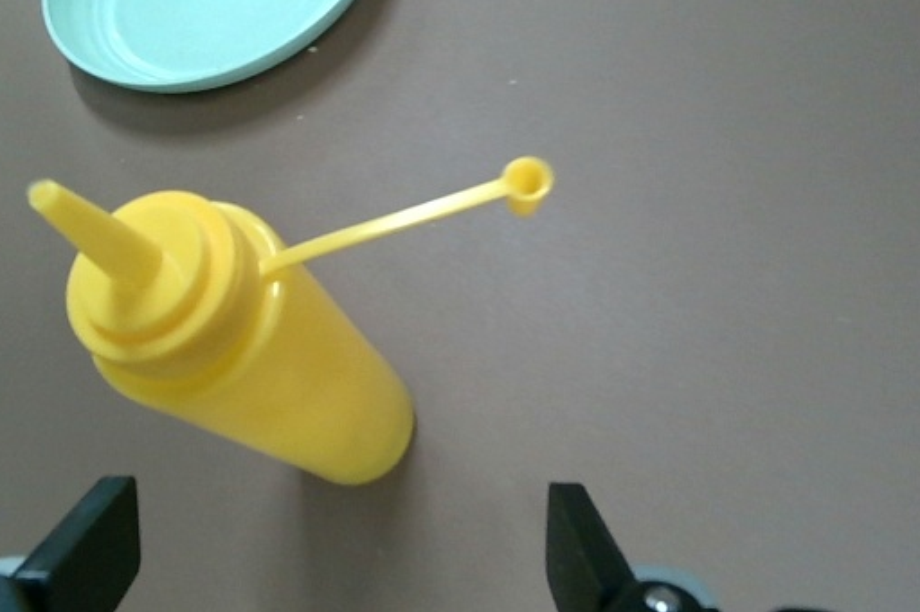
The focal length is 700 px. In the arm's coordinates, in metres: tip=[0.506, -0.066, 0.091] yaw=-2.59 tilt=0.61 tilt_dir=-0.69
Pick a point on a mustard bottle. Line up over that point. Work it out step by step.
Mustard bottle: pixel (204, 317)
Where the gripper would land: (422, 525)
Gap right in the image: about -0.012 m
Gap up in the image: about 0.026 m
Image right, in the arm's axes = (cos(yaw), sin(yaw)) = (cos(-2.59), sin(-2.59)) = (-0.852, -0.524)
Image up, in the arm's axes = (-sin(yaw), cos(yaw)) = (0.524, -0.852)
Move = gap right * image right + gap up * image up = -0.012 * (-0.852, -0.524) + 0.026 * (0.524, -0.852) = (0.024, -0.016) m
New position = tip + move = (0.506, -0.066) + (0.024, -0.016) = (0.530, -0.082) m
Length of the move = sqrt(0.024^2 + (-0.016)^2) = 0.029 m
Already lined up (within 0.02 m)? 0.029 >= 0.02, so no
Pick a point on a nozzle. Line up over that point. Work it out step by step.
Nozzle: pixel (99, 236)
Where the gripper would land: (422, 525)
Gap right in the image: about -0.022 m
Gap up in the image: about 0.035 m
Image right, in the arm's axes = (cos(yaw), sin(yaw)) = (cos(-2.59), sin(-2.59)) = (-0.852, -0.524)
Image up, in the arm's axes = (-sin(yaw), cos(yaw)) = (0.524, -0.852)
Move = gap right * image right + gap up * image up = -0.022 * (-0.852, -0.524) + 0.035 * (0.524, -0.852) = (0.037, -0.018) m
New position = tip + move = (0.506, -0.066) + (0.037, -0.018) = (0.543, -0.084) m
Length of the move = sqrt(0.037^2 + (-0.018)^2) = 0.041 m
Already lined up (within 0.02 m)? 0.041 >= 0.02, so no
